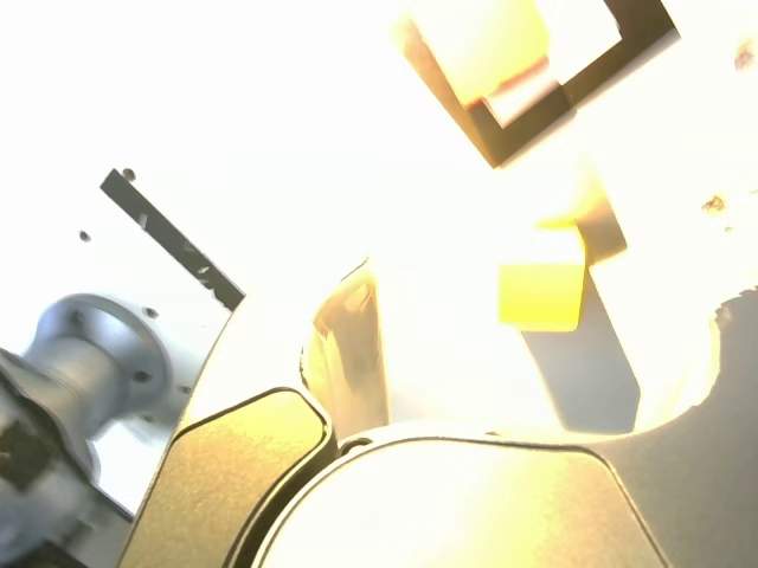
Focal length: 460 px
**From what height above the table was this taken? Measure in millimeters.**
246 millimetres.

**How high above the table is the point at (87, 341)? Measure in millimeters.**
18 millimetres.

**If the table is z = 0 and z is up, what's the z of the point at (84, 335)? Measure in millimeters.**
17 millimetres.

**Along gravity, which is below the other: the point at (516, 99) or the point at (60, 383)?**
The point at (516, 99).

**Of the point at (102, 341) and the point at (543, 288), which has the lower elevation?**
The point at (102, 341).

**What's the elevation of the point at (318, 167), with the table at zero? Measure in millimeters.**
0 millimetres.

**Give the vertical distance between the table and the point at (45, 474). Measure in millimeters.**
100 millimetres.

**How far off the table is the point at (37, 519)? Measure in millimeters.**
115 millimetres.

